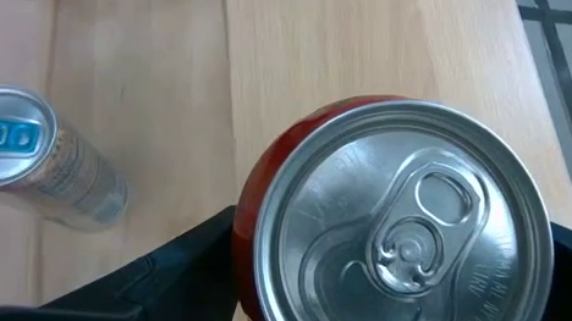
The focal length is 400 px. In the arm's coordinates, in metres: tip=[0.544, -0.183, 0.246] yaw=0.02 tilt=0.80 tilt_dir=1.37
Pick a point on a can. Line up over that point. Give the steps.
Can: pixel (27, 162)
Going straight down, the gripper lands at: (383, 225)
Gap right in the image ≈ -0.141 m
Gap up in the image ≈ 0.044 m
Image right, in the arm's axes = (cos(yaw), sin(yaw)) = (cos(0.02), sin(0.02)) = (1.000, 0.020)
Image up, in the arm's axes = (-sin(yaw), cos(yaw)) = (-0.020, 1.000)
Move = gap right · image right + gap up · image up = -0.141 · (1.000, 0.020) + 0.044 · (-0.020, 1.000) = (-0.142, 0.041) m
New position = tip + move = (0.544, -0.183) + (-0.142, 0.041) = (0.402, -0.142) m
Length of the move = √((-0.142)² + 0.041²) = 0.148 m
Lined up before moving (within 0.02 m)? 0.148 ≥ 0.02, so no
